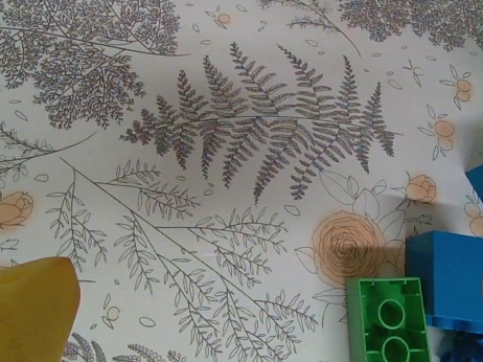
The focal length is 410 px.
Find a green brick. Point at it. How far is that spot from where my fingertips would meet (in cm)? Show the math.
Where the fingertips would meet: at (280, 274), depth: about 9.4 cm
Green brick: at (389, 334), depth: about 18.8 cm
Forward = object depth - fingertip depth = 18.8 - 9.4 = 9.4 cm
Right of the fingertips: about 5.3 cm
Down from the fingertips: about 6.3 cm
Distance = sqrt(forward^2 + right^2 + down^2) = sqrt(9.4^2 + 5.3^2 + 6.3^2) = 12.5 cm
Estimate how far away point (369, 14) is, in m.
0.282
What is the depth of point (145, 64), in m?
0.246
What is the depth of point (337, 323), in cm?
20.4
